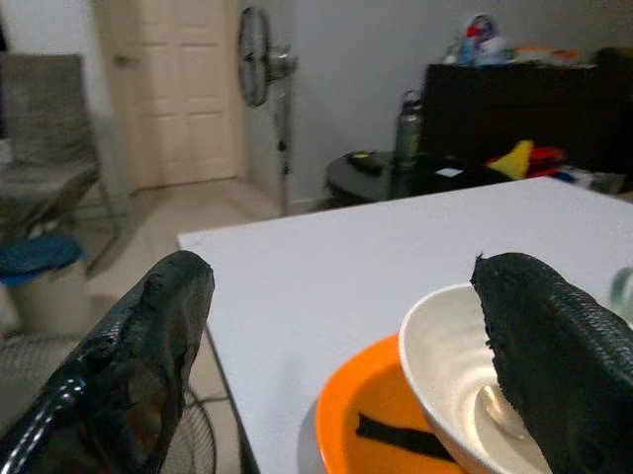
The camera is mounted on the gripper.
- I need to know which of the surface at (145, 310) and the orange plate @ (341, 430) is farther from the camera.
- The orange plate @ (341, 430) is the more distant one.
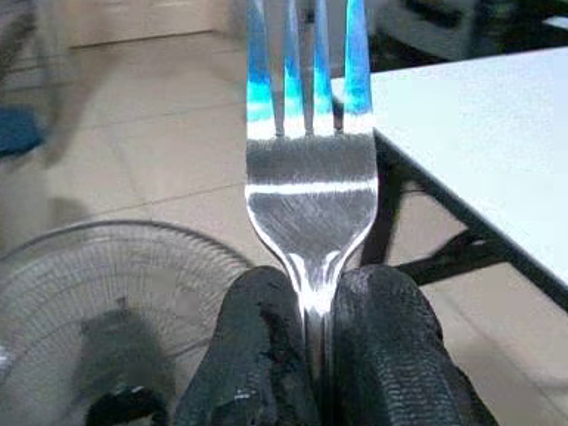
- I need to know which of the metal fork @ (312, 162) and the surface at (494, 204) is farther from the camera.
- The surface at (494, 204) is the more distant one.
